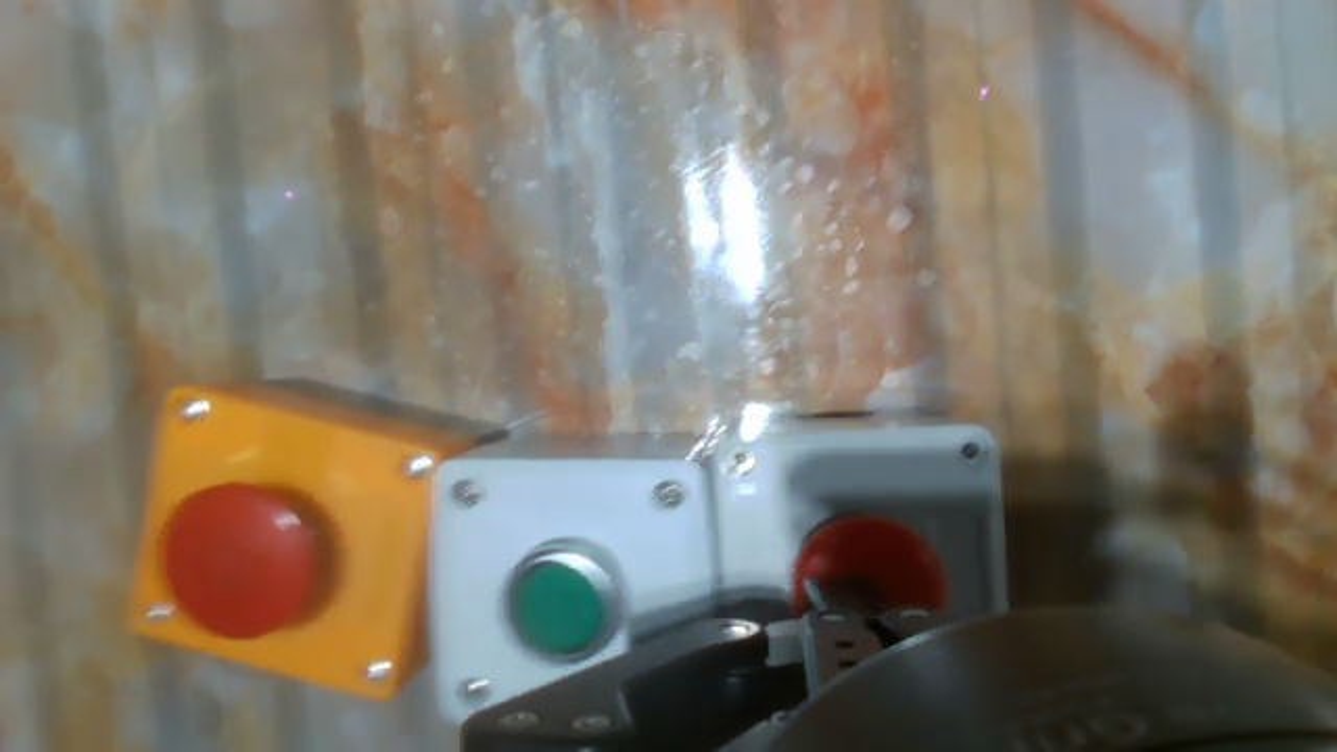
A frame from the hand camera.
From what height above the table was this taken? about 31.0 centimetres
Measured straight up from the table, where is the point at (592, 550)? about 7.5 centimetres
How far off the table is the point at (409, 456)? about 6.3 centimetres
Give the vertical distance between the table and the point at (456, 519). about 7.2 centimetres
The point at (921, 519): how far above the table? about 6.9 centimetres
